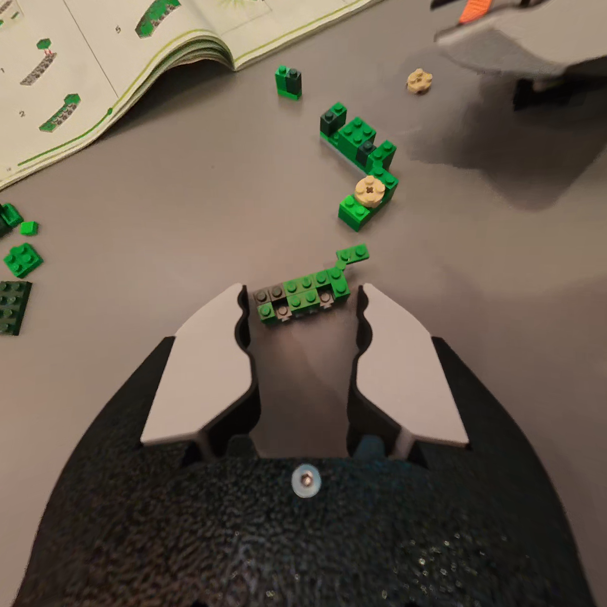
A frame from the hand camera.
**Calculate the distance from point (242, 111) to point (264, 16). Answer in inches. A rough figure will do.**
My estimate is 3 inches.

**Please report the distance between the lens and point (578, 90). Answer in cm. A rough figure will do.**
Roughly 17 centimeters.

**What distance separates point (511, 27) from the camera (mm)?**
I'd say 103 millimeters.

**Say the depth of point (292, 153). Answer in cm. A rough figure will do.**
Roughly 17 centimeters from the viewpoint.

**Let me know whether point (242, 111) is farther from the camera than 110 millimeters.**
yes

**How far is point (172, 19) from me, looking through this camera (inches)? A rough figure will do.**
Point (172, 19) sits about 6 inches away.

